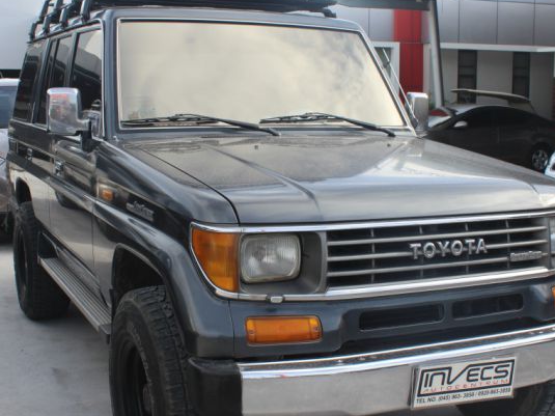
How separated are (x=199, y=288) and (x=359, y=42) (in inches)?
93.6

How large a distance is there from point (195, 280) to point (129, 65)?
157 centimetres

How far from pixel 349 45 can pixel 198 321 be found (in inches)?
93.3

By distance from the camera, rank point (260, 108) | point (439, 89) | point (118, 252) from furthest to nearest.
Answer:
point (439, 89) → point (260, 108) → point (118, 252)

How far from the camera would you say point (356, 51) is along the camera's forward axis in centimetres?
449

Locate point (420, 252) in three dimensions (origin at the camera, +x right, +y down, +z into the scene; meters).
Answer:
(0.50, 0.16, 2.82)

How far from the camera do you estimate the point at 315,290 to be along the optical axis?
105 inches

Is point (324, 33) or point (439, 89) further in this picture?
point (439, 89)

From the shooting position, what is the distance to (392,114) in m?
4.35

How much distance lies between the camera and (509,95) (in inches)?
715

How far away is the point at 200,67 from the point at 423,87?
23.1 m

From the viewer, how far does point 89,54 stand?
4205 mm

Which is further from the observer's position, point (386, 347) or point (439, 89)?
point (439, 89)

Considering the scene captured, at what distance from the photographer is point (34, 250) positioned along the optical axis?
535 cm

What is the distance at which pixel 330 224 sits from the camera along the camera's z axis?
2698mm

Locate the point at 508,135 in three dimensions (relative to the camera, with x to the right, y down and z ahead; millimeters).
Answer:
(4330, -1358, 15167)

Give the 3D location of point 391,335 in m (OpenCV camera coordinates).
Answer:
(0.39, 0.44, 2.78)

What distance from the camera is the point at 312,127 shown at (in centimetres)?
399

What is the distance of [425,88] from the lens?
26167mm

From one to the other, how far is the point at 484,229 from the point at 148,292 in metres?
1.26

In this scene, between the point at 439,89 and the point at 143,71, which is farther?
the point at 439,89

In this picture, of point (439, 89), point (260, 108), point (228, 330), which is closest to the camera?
point (228, 330)

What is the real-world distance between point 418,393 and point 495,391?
34 centimetres
